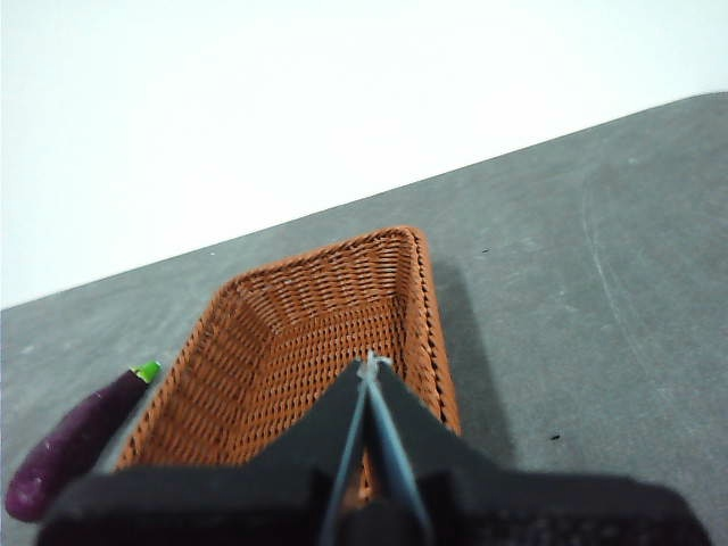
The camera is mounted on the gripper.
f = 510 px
| lateral and vertical TCP move to the eggplant | left by 8.8 in / down by 7.5 in |
| the wicker basket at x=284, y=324 lateral side vs the fingertips | left |
| the wicker basket approach depth from the gripper tips | 12.1 in |
